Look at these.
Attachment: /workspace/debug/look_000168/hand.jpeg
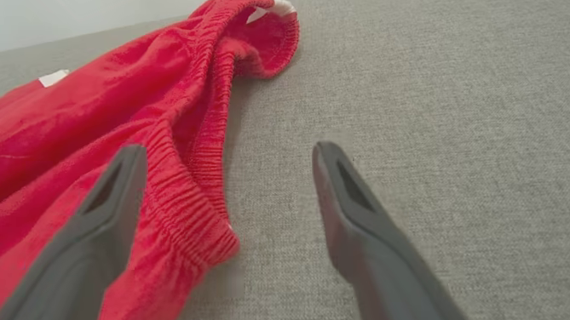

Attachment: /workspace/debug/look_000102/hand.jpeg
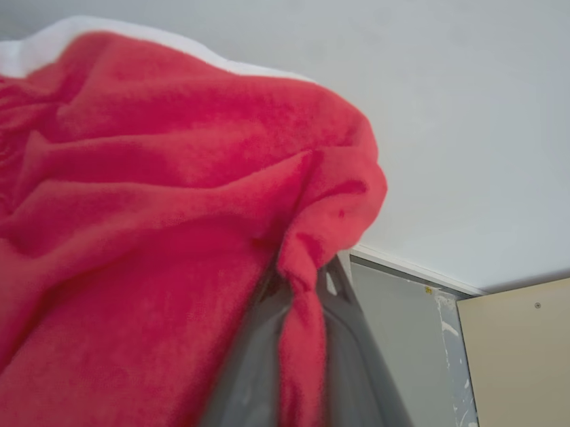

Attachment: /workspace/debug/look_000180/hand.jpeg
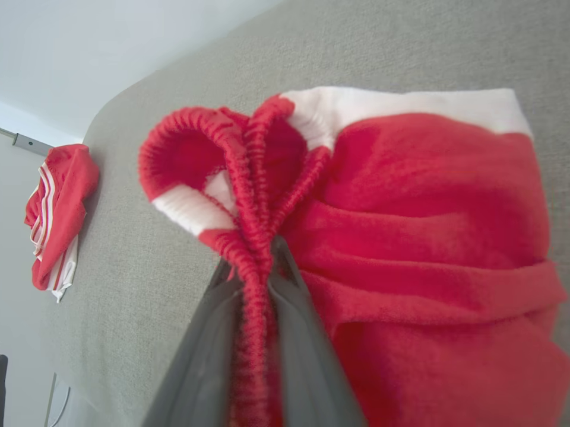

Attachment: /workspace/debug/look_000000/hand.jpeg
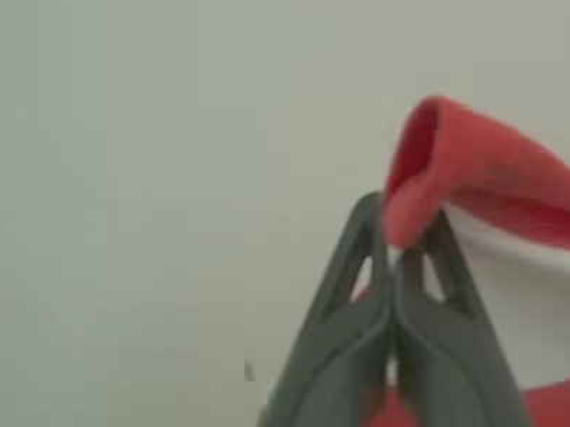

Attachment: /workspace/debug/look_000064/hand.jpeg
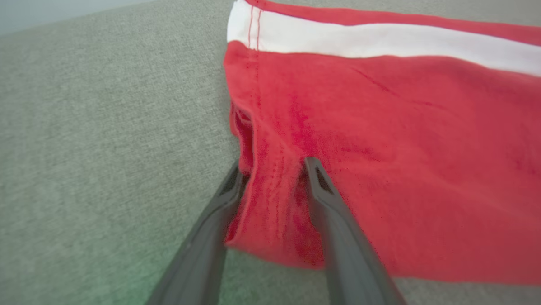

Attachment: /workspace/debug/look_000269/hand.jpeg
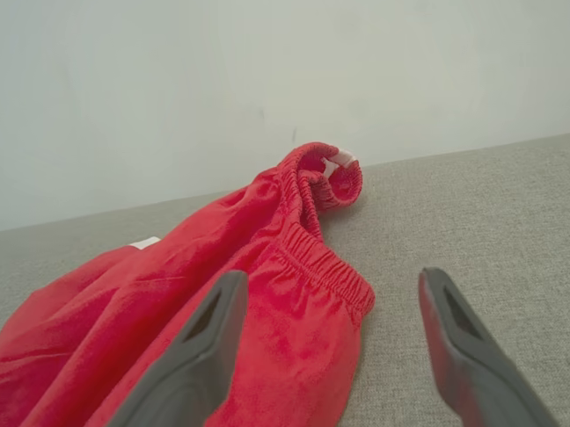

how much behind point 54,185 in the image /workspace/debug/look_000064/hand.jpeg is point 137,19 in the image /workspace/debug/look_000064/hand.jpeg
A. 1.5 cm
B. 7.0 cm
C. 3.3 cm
B
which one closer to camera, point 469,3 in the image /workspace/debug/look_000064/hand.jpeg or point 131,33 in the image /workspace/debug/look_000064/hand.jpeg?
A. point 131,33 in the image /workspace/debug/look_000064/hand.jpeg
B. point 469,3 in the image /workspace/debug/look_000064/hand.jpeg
A
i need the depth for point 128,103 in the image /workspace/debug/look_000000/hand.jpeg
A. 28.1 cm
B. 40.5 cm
A
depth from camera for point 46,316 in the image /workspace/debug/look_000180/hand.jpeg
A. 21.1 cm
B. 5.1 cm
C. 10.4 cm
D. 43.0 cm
D
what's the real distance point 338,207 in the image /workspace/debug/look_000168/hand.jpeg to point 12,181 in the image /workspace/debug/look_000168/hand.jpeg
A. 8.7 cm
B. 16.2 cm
B
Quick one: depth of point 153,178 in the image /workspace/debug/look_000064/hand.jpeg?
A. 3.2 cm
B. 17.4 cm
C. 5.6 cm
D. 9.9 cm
D
